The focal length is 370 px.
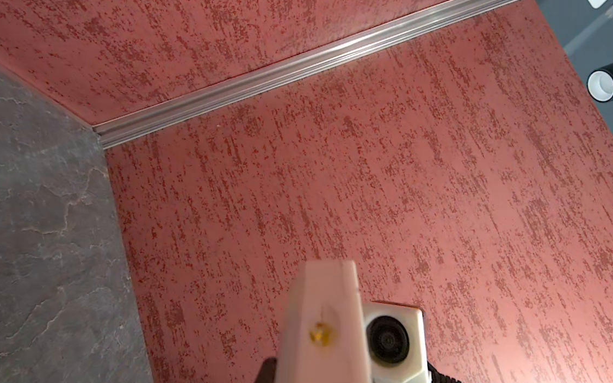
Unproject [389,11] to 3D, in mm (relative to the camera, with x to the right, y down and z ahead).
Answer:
(162, -328, 691)

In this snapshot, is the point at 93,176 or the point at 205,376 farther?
the point at 205,376

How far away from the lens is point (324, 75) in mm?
738

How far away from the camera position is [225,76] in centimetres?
69.4

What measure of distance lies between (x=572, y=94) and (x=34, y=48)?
3.055 ft

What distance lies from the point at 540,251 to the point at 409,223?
243 millimetres

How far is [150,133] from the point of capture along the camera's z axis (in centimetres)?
71.6

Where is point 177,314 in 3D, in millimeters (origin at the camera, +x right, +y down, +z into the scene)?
(-225, 198, 657)

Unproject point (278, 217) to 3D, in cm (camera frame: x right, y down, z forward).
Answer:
(-5.2, 4.3, 68.8)

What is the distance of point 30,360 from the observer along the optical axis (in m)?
0.359

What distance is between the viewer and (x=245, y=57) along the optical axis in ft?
2.150

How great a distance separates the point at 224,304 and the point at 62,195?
0.307m

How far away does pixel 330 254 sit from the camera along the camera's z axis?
0.676 metres

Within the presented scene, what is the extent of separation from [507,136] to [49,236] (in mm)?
766

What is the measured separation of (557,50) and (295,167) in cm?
60.0

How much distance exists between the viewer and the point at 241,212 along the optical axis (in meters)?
0.690

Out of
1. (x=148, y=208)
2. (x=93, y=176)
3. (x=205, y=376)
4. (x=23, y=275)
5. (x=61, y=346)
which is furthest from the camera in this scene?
(x=148, y=208)

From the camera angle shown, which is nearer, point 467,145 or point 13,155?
point 13,155

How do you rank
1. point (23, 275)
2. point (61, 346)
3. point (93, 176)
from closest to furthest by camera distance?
point (23, 275)
point (61, 346)
point (93, 176)

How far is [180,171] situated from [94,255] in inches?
8.88

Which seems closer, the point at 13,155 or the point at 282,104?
the point at 13,155

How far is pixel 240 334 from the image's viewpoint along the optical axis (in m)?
0.652

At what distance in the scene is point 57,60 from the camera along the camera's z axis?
0.496 metres
